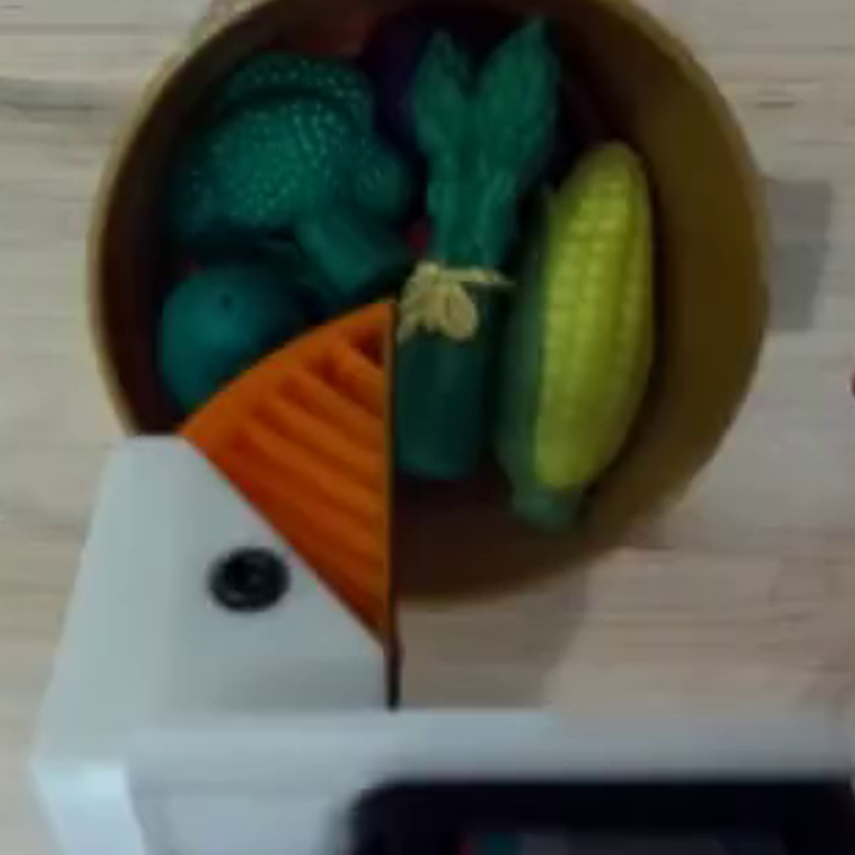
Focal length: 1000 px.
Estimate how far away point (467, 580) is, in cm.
24.5
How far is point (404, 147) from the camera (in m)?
0.246
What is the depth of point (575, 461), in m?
0.245
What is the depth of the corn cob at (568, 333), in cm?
24.7
